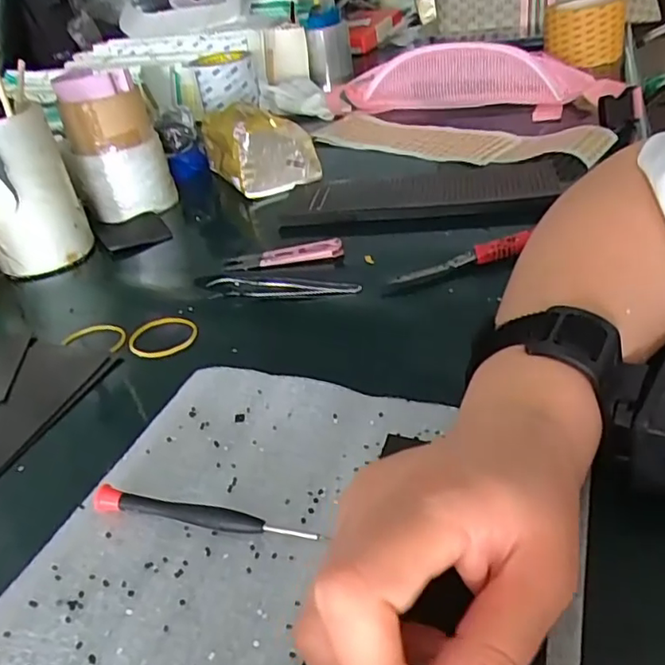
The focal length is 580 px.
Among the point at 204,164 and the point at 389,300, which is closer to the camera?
the point at 389,300

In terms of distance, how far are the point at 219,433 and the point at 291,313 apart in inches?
5.59

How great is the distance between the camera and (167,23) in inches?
45.75

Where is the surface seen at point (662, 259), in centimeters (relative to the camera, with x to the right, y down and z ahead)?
(16.3, -3.6, 28.8)

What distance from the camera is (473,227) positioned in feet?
1.680

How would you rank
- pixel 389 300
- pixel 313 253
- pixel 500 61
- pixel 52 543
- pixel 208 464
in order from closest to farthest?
1. pixel 52 543
2. pixel 208 464
3. pixel 389 300
4. pixel 313 253
5. pixel 500 61

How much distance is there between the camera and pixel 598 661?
413 millimetres

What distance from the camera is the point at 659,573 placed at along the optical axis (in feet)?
1.349

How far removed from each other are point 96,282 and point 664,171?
465 millimetres

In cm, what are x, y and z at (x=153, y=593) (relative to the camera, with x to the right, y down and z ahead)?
(-7.5, 11.0, 24.6)

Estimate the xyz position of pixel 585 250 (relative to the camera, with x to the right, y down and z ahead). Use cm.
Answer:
(12.9, -4.2, 29.9)

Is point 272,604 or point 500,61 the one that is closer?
point 272,604

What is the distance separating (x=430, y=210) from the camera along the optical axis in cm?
51.3

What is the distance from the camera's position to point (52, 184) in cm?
51.4

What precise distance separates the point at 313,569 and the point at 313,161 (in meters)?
0.467

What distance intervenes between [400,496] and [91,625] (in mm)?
154

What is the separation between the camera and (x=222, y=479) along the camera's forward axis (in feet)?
0.970

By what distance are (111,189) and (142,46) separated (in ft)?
1.825

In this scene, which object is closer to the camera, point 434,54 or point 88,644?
point 88,644

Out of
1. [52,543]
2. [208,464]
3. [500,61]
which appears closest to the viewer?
[52,543]

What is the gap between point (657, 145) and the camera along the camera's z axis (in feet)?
1.040

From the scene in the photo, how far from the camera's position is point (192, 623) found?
23.2cm

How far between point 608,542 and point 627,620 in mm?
53
